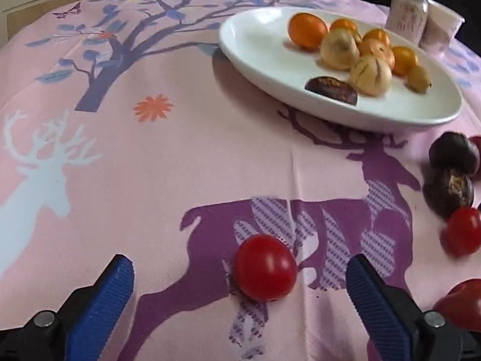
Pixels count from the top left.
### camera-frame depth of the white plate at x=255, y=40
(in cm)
29.6cm

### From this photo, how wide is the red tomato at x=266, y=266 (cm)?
2.8cm

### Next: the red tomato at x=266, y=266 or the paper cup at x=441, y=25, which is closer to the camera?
The red tomato

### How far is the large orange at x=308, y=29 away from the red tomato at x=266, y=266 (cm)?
25.7cm

